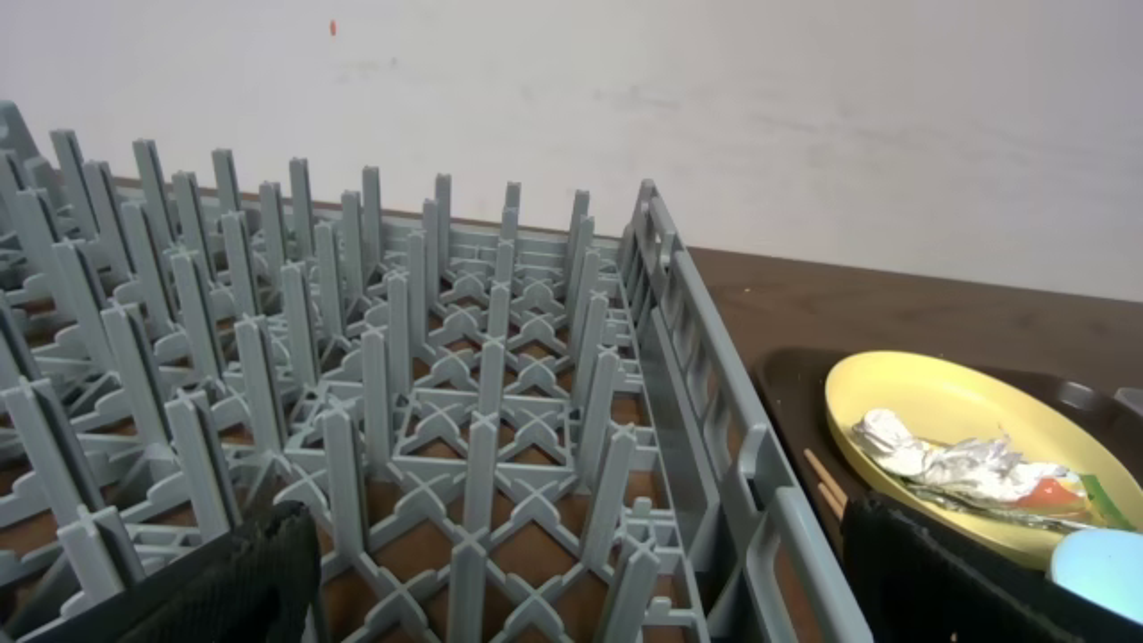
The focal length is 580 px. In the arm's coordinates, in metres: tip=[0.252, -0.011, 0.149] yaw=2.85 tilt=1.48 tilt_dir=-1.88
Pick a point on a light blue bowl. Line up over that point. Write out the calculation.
Light blue bowl: pixel (1097, 556)
Going straight down, the gripper lands: below the image
Offset right in the image ≈ 0.256 m
Offset up in the image ≈ 0.104 m
Image right, in the arm's axes = (cos(yaw), sin(yaw)) = (cos(2.85), sin(2.85)) = (-0.958, 0.287)
Image up, in the arm's axes = (-sin(yaw), cos(yaw)) = (-0.287, -0.958)
Move = offset right × image right + offset up × image up = 0.256 × (-0.958, 0.287) + 0.104 × (-0.287, -0.958) = (-0.275, -0.026) m
New position = tip + move = (0.252, -0.011) + (-0.275, -0.026) = (-0.023, -0.037) m
Length of the move = √((-0.275)² + (-0.026)²) = 0.276 m
Lined up before moving (within 0.02 m)? 0.276 ≥ 0.02, so no
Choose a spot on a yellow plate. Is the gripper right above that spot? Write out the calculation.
Yellow plate: pixel (954, 404)
Going straight down, the gripper lands: below the image
Offset right in the image ≈ 0.308 m
Offset up in the image ≈ 0.270 m
Image right, in the arm's axes = (cos(yaw), sin(yaw)) = (cos(2.85), sin(2.85)) = (-0.958, 0.287)
Image up, in the arm's axes = (-sin(yaw), cos(yaw)) = (-0.287, -0.958)
Move = offset right × image right + offset up × image up = 0.308 × (-0.958, 0.287) + 0.270 × (-0.287, -0.958) = (-0.373, -0.170) m
New position = tip + move = (0.252, -0.011) + (-0.373, -0.170) = (-0.121, -0.181) m
Length of the move = √((-0.373)² + (-0.170)²) = 0.410 m
Lined up (within 0.02 m)? 0.410 ≥ 0.02, so no
